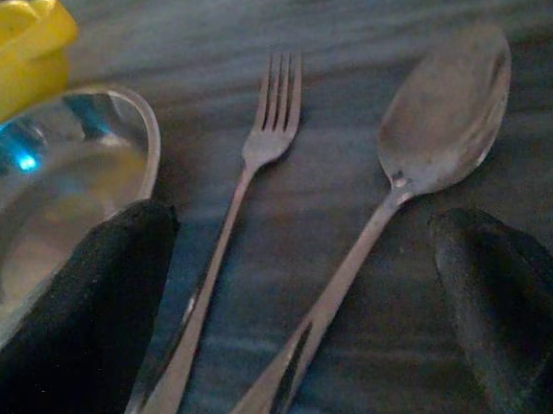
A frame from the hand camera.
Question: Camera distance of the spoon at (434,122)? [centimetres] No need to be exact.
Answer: Roughly 14 centimetres.

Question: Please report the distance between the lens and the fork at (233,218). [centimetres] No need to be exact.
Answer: Roughly 15 centimetres.

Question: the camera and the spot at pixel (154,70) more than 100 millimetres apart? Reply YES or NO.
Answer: YES.

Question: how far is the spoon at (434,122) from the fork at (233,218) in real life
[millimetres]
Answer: Roughly 83 millimetres.

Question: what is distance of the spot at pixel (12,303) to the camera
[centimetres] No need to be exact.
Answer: Roughly 17 centimetres.

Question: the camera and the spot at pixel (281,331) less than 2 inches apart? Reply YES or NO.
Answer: NO.

